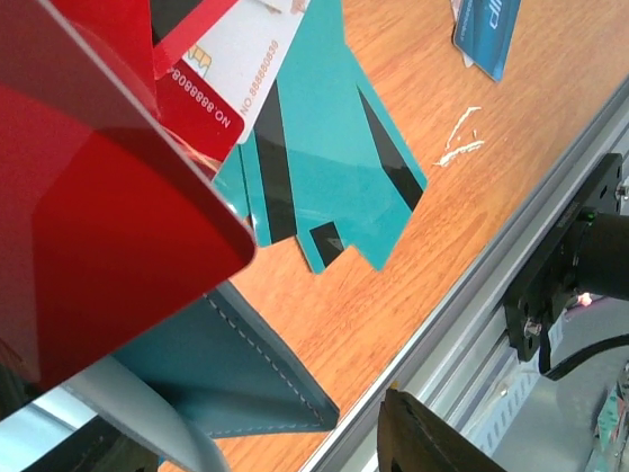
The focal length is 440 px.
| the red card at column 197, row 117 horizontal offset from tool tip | 0.02 m left |
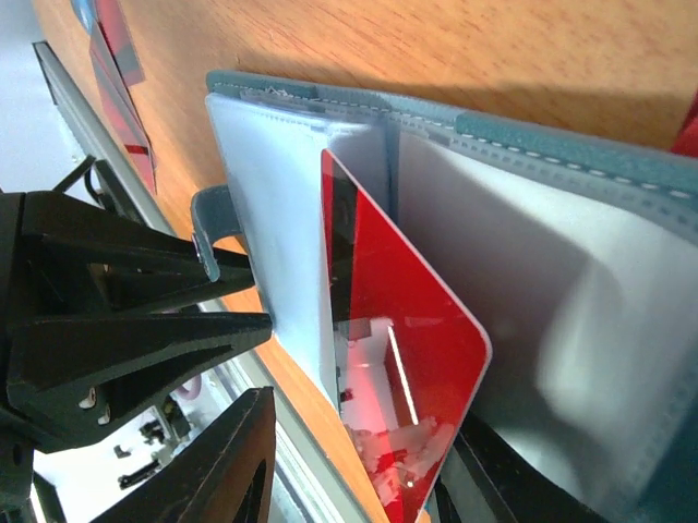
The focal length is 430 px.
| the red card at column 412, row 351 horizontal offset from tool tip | 0.01 m right |
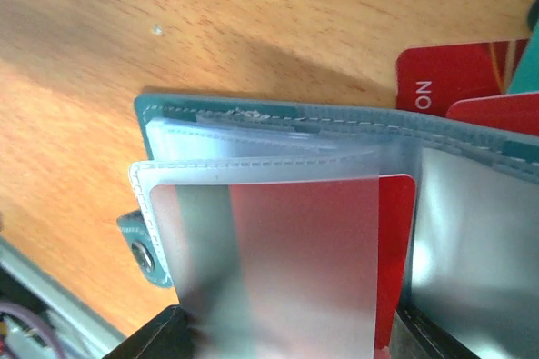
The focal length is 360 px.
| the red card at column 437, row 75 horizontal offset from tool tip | 0.03 m right |
